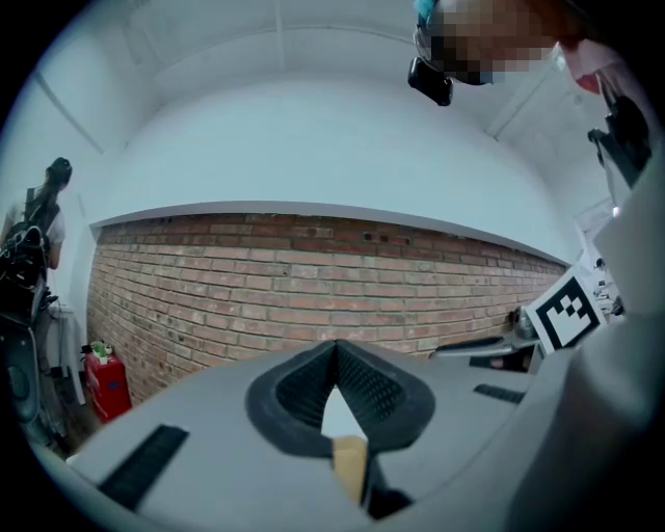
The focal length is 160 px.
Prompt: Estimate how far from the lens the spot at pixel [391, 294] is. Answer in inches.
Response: 24.0 inches

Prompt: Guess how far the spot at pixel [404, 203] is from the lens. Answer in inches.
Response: 22.0 inches

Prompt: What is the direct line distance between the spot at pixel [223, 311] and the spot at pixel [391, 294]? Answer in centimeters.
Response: 67.9 centimeters

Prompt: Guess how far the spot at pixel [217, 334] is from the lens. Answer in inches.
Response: 20.4 inches

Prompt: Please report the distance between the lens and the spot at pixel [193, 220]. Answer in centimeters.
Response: 61.9 centimeters

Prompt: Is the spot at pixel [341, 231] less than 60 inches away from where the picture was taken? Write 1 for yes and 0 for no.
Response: 1

